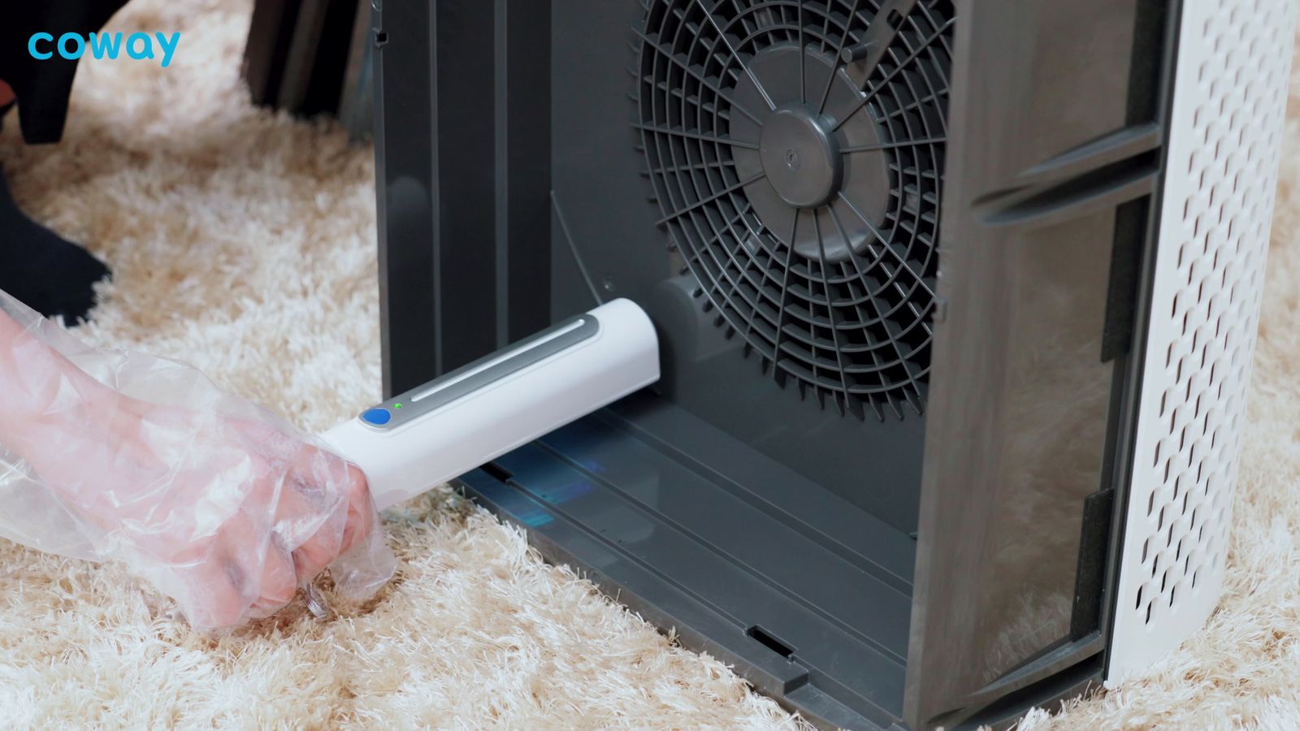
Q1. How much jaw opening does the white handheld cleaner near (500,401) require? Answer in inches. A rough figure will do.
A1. About 2 inches

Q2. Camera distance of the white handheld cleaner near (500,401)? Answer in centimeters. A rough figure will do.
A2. About 113 centimeters

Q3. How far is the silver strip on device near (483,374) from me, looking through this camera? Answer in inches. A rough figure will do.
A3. About 45 inches

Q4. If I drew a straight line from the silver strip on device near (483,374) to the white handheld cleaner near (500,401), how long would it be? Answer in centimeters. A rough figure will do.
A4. About 2 centimeters

